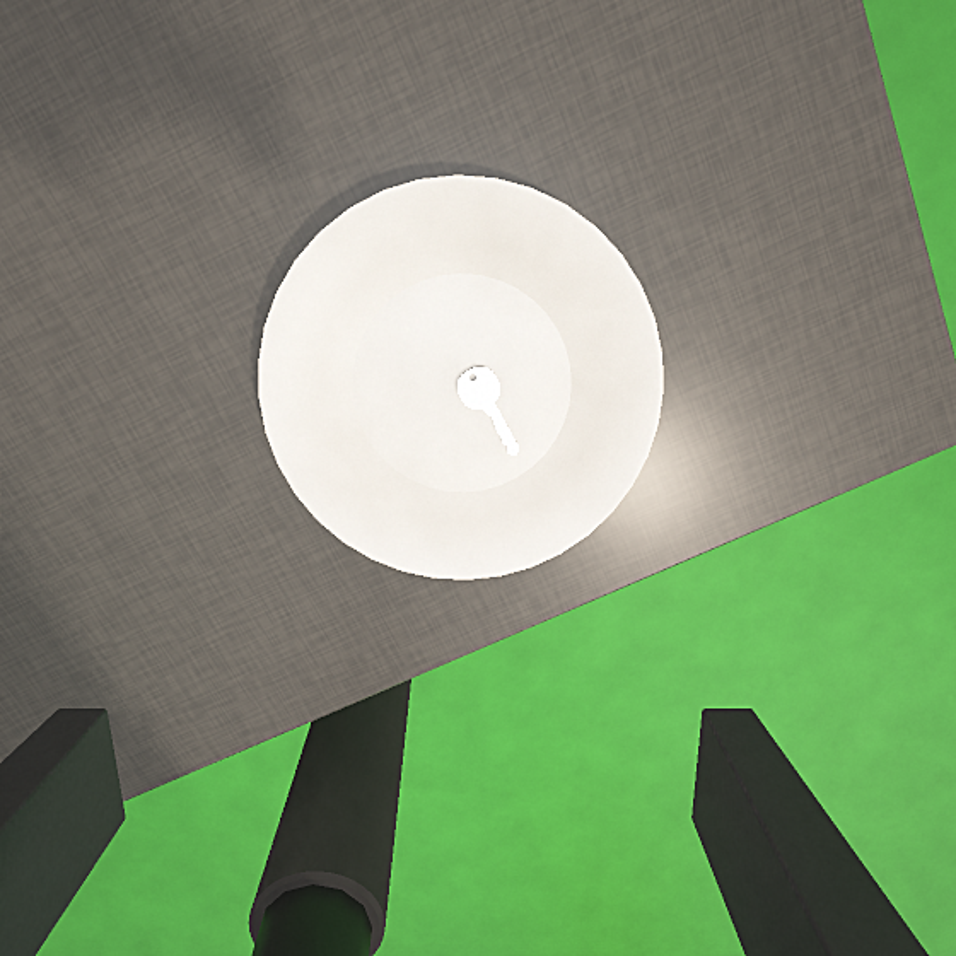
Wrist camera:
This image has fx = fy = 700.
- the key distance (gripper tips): 30.0 cm
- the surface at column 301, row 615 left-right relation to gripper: Left
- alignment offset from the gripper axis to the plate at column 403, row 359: 3.2 cm to the left, 1.9 cm up
